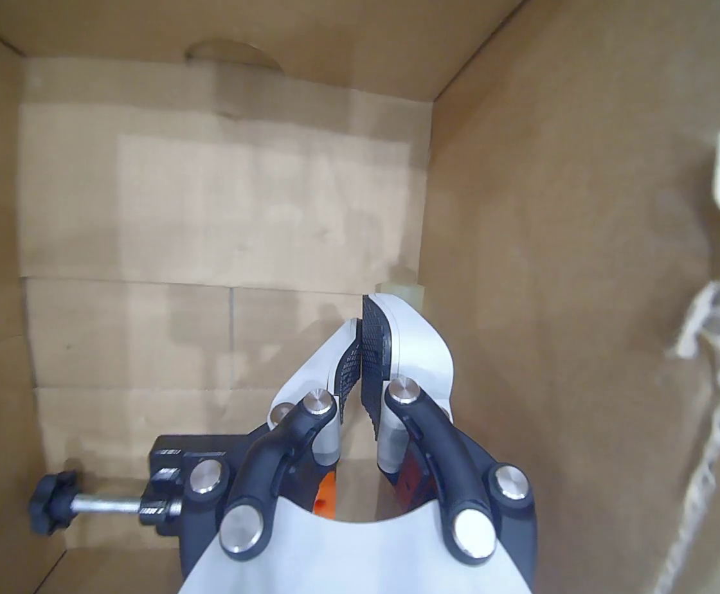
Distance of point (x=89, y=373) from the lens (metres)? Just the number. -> 0.172
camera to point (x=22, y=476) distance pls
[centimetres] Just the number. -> 16.2
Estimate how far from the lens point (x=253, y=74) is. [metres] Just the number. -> 0.164
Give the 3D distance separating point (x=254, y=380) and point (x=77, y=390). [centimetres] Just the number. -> 9.9
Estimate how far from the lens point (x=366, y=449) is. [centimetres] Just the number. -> 21.3
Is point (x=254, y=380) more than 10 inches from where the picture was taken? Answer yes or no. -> No
